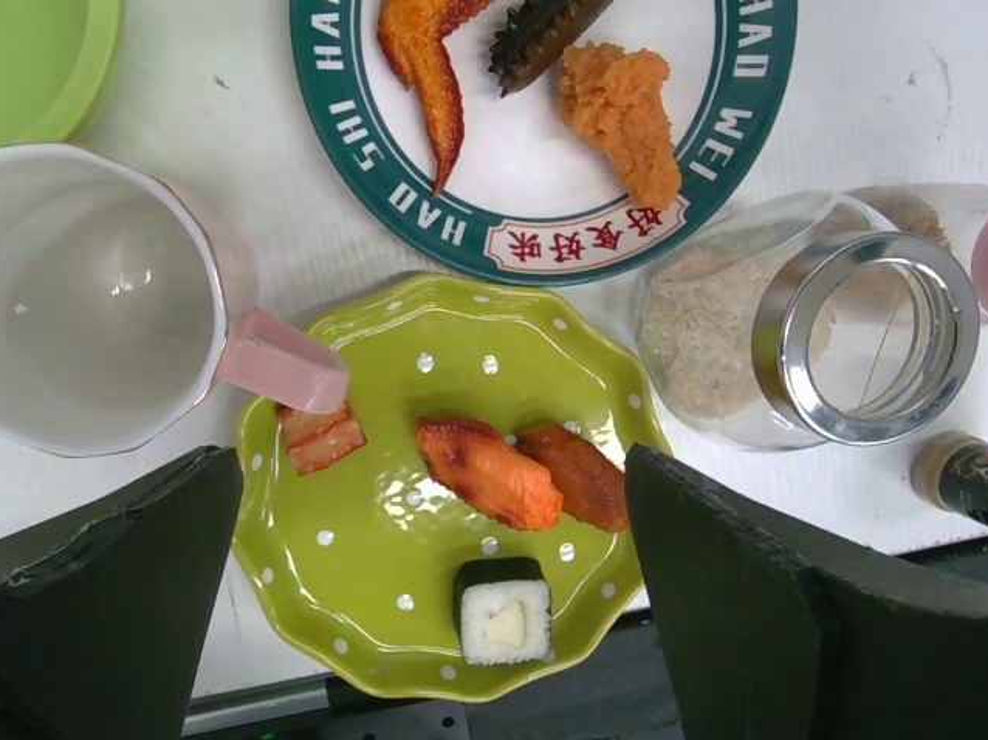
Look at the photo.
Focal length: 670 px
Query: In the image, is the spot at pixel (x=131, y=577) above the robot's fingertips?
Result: no
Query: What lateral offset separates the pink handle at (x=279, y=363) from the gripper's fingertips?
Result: 4.4 cm left
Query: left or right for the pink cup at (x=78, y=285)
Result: left
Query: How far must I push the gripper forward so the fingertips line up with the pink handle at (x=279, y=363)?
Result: 4.7 cm
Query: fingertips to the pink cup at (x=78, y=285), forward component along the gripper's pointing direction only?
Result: 10.5 cm
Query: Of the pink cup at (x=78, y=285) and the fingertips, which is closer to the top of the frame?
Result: the pink cup at (x=78, y=285)
